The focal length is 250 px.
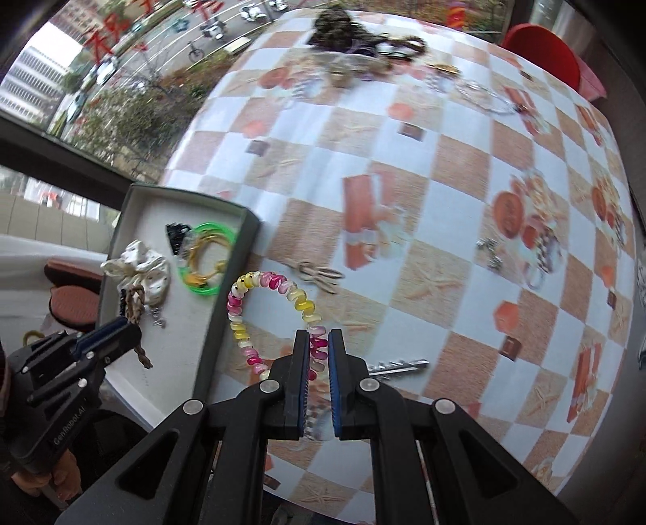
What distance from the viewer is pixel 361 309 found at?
0.727 feet

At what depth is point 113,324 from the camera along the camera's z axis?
145 millimetres

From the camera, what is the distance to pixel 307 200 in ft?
0.799

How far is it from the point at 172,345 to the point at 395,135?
0.353 metres

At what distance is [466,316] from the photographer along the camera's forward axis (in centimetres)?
19.9

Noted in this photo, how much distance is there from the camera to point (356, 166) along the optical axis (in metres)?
0.237

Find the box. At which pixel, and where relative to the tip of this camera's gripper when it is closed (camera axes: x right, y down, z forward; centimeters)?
[202, 206], offset (-13.7, -11.9, 13.6)

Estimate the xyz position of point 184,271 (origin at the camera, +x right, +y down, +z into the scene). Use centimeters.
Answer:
(-14.4, -0.4, 24.5)

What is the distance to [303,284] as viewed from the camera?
235 mm

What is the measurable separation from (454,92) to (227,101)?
31.9 cm

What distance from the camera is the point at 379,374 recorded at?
0.207 m

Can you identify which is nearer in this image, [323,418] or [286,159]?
[323,418]

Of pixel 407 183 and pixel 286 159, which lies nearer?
pixel 407 183

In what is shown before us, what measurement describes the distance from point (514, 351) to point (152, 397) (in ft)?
1.457

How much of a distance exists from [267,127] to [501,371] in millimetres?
380

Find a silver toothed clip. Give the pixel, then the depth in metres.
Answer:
(400, 365), 0.204 metres

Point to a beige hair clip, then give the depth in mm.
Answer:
[319,274], 231 mm

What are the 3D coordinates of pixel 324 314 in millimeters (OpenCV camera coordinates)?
(8, 36, 228)

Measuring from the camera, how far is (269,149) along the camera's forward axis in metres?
0.259

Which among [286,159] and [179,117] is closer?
[286,159]

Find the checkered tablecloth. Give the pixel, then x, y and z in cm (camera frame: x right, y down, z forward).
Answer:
(443, 161), at (13.4, -12.0, 21.7)
